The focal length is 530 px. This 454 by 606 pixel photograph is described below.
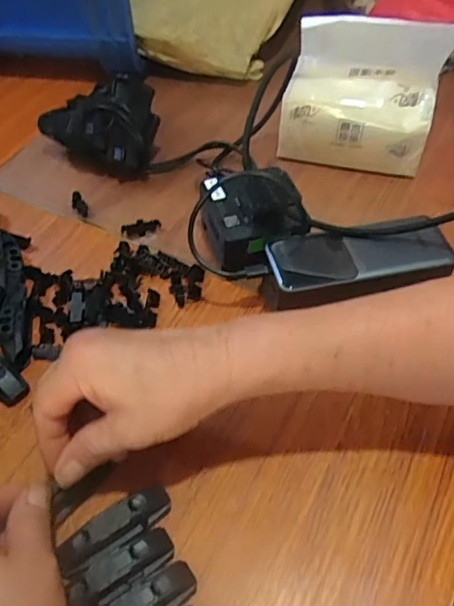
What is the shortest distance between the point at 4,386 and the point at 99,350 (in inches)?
5.05

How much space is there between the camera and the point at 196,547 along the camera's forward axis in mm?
302

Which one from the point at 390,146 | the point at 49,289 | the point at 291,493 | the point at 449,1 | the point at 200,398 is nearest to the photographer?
the point at 200,398

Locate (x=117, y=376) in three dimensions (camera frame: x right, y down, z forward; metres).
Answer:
(-0.056, 0.038, 0.268)

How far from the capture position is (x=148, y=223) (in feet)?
1.549

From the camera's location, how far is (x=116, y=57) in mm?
619

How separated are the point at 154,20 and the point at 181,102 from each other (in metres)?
0.094

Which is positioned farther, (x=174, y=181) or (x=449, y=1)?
(x=449, y=1)

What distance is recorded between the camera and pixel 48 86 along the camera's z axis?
644 mm

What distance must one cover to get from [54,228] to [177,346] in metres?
0.260

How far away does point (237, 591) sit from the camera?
28.7cm

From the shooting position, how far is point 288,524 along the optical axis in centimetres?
31.2

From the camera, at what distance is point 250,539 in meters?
0.307

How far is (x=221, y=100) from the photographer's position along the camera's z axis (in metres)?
0.617

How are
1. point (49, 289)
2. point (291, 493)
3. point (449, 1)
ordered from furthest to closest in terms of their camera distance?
point (449, 1) → point (49, 289) → point (291, 493)

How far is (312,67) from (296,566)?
1.361ft

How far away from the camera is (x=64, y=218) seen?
0.494 meters

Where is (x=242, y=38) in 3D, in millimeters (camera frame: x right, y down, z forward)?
(17, -294, 614)

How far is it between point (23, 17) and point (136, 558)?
581 mm

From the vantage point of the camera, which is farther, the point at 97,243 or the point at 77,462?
the point at 97,243

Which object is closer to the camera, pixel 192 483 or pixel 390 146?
pixel 192 483

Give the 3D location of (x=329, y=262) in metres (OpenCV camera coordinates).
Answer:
(0.071, -0.028, 0.375)

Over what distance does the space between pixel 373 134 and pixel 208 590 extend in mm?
400
